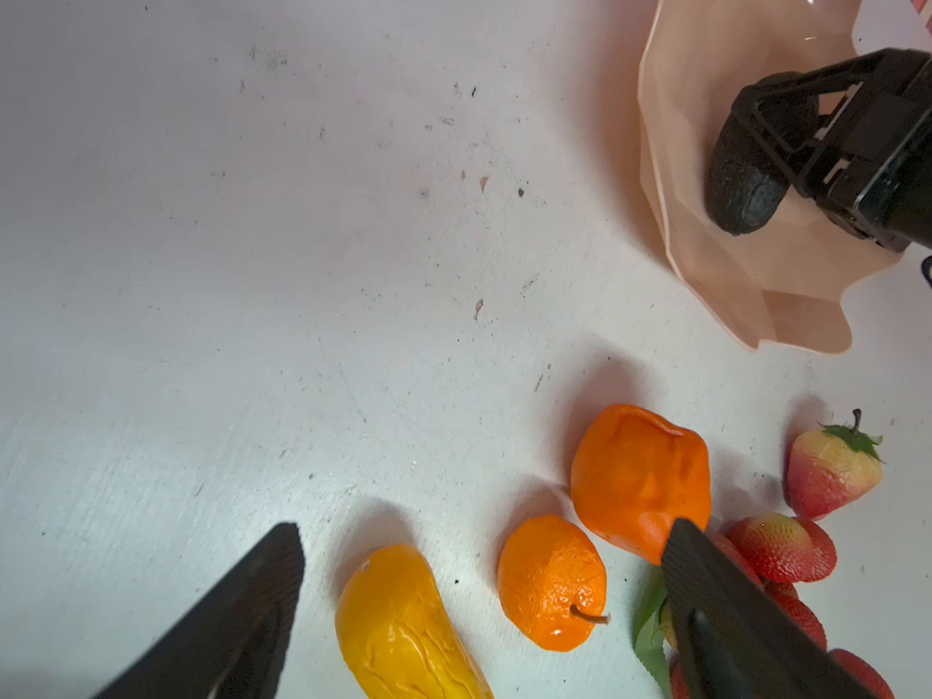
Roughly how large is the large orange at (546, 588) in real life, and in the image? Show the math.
Actual size: about 5.3 cm
Opposite edges: (513, 622), (593, 544)
Apparent size = sqrt((593 - 513)^2 + (622 - 544)^2) = 112 px
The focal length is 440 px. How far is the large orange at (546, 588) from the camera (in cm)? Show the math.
Distance = focal length * actual size / apparent size = 440 * 5.3 / 112 = 20.8 cm
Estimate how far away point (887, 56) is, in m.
0.22
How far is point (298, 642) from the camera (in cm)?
20.0
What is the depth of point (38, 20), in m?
0.16
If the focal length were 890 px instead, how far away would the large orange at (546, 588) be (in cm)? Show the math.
Distance = focal length * actual size / apparent size = 890 * 5.3 / 112 = 42.1 cm
